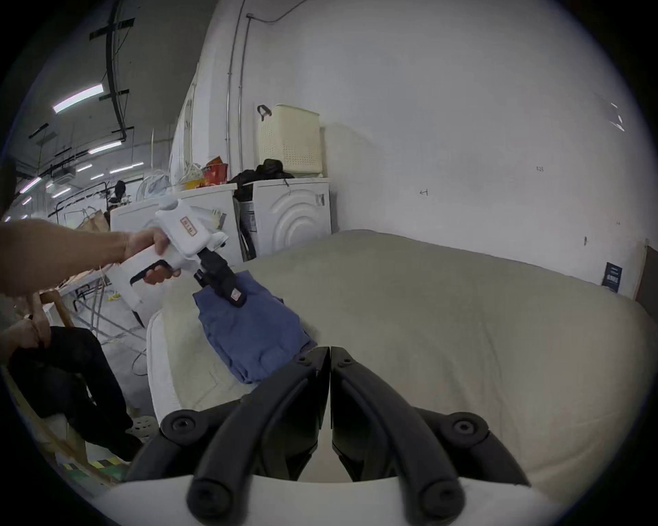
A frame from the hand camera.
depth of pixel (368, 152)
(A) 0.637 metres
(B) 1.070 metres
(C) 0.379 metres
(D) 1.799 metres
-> B
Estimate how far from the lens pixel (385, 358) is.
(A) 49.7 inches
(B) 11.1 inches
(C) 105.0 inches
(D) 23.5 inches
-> B
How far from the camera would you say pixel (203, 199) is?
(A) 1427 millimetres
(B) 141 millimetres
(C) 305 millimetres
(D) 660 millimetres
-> D
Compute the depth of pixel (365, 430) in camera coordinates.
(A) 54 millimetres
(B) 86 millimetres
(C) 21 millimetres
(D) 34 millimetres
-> A
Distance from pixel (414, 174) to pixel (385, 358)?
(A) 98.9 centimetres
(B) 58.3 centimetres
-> A
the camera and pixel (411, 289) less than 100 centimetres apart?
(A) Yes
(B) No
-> A
